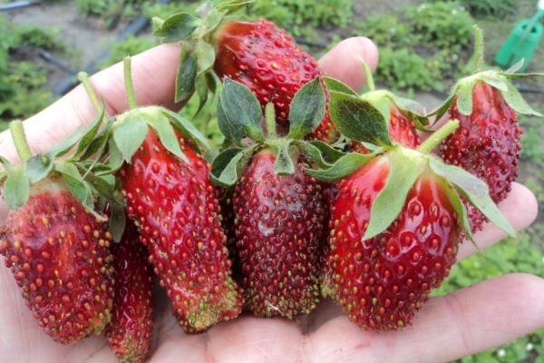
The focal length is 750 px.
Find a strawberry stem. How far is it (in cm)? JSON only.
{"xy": [129, 84], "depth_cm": 23.5}
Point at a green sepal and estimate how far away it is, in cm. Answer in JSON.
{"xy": [394, 190], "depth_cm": 20.0}
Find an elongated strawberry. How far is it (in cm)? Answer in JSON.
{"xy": [175, 211], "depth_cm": 21.4}
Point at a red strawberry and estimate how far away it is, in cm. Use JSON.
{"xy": [393, 220], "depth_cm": 20.2}
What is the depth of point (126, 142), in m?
0.210
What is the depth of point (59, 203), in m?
0.211
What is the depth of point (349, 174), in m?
0.215
